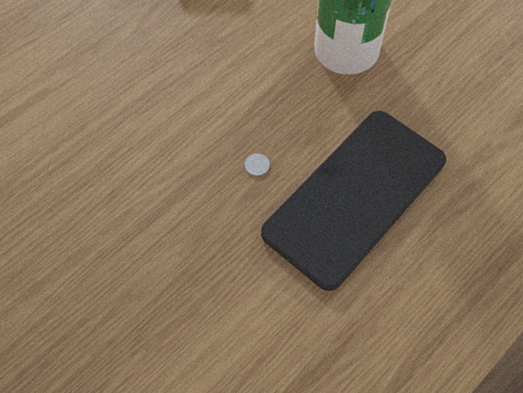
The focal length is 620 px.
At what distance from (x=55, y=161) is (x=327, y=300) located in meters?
0.25

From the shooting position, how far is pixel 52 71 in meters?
0.56

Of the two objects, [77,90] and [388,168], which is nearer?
[388,168]

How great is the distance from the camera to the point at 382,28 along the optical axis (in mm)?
518

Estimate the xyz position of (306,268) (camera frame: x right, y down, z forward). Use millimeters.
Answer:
(34, 54, 464)

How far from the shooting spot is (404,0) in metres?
0.59

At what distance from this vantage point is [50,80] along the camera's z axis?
557 mm

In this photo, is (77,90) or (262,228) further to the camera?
(77,90)

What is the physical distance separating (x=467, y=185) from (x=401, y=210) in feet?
0.21

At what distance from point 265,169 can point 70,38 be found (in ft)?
0.76

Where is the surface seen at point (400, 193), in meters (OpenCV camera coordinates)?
(0.111, -0.002, 0.491)

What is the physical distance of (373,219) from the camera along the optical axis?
48.2 cm

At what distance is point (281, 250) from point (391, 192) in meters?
0.10

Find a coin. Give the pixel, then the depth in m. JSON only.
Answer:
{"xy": [257, 164], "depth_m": 0.512}

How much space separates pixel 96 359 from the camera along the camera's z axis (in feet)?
1.46

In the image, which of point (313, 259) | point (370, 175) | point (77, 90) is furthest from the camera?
point (77, 90)

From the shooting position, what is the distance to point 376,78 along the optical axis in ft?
1.81

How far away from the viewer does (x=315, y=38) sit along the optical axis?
21.76 inches
